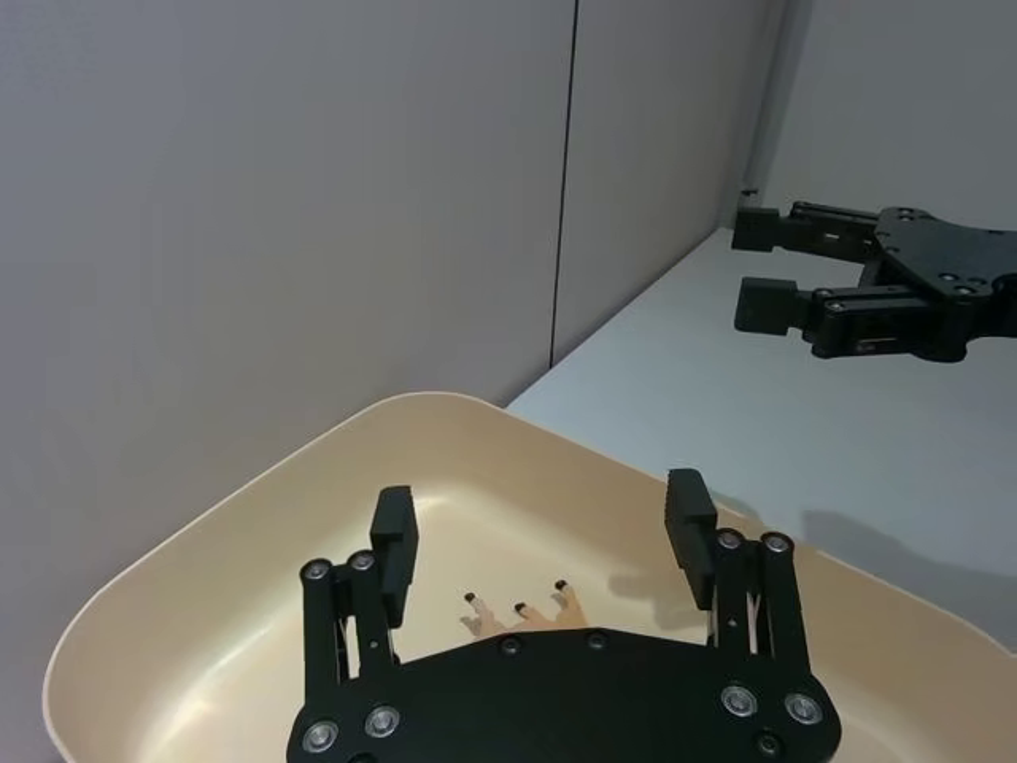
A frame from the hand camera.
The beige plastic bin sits 289 millimeters from the camera.
